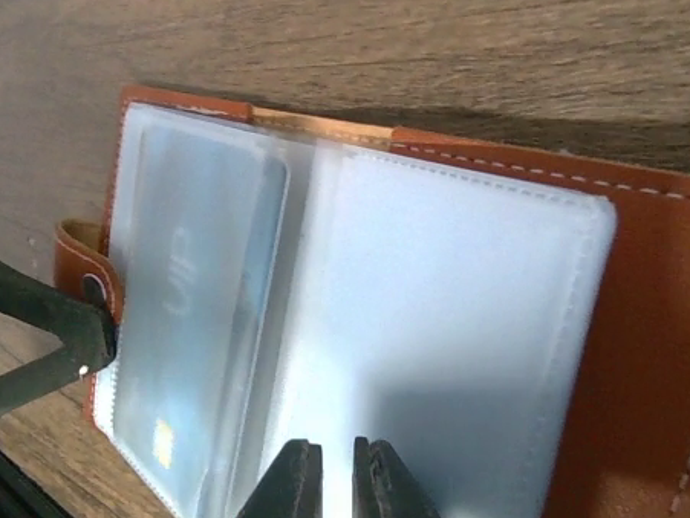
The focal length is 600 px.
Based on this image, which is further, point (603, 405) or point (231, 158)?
point (231, 158)

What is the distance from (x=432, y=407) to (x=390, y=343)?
0.50 inches

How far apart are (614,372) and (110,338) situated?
0.419 feet

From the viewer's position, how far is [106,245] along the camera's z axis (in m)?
0.171

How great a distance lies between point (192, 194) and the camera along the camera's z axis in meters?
0.135

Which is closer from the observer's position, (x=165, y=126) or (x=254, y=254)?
(x=254, y=254)

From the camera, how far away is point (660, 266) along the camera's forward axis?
0.077 meters

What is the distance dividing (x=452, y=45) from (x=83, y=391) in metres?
0.161

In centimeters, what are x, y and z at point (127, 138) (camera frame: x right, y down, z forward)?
(-5.8, -3.2, 15.7)

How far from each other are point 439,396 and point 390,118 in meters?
0.052

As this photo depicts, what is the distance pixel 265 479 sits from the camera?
0.253ft

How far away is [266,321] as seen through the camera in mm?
120

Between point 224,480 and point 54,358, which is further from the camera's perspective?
point 54,358

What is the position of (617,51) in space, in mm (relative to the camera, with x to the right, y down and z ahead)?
(39, -30, 87)

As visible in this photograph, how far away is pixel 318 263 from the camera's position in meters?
0.111

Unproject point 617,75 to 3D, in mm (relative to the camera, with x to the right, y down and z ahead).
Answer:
(39, -26, 87)

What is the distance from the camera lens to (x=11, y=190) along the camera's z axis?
226 mm

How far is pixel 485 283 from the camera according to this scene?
8.5cm

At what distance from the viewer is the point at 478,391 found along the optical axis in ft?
0.281

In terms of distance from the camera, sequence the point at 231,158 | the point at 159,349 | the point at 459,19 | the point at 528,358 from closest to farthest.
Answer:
the point at 528,358, the point at 459,19, the point at 231,158, the point at 159,349

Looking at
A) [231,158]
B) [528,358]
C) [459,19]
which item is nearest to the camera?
[528,358]

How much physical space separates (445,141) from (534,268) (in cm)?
2.9
